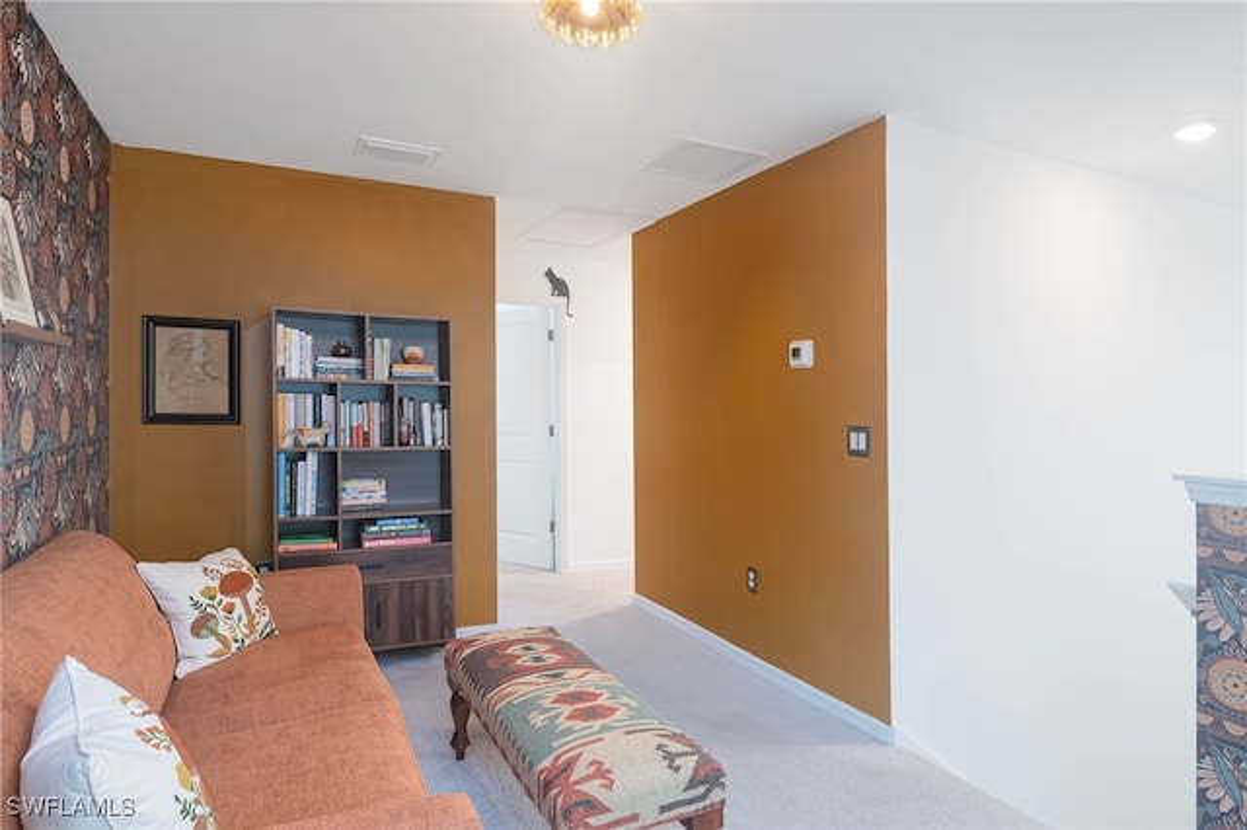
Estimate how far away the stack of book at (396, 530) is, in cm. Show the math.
Endpoints: (360, 534), (431, 530)
True size ≈ 35.3 cm
Size in the image = √((431 - 360)² + (534 - 530)²) = 71 px
Focal length ≈ 700 px
Distance = focal length · true size / size in the image = 700 · 35.3 / 71 = 348.0 cm
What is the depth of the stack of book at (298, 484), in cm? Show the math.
Endpoints: (304, 452), (304, 516)
True size ≈ 30.3 cm
Size in the image = 516 - 452 = 64 px
Distance = focal length · true size / size in the image = 700 · 30.3 / 64 = 331.4 cm
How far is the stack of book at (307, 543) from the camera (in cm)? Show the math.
Endpoints: (278, 544), (336, 541)
True size ≈ 27.8 cm
Size in the image = √((336 - 278)² + (544 - 541)²) = 58 px
Distance = focal length · true size / size in the image = 700 · 27.8 / 58 = 335.5 cm
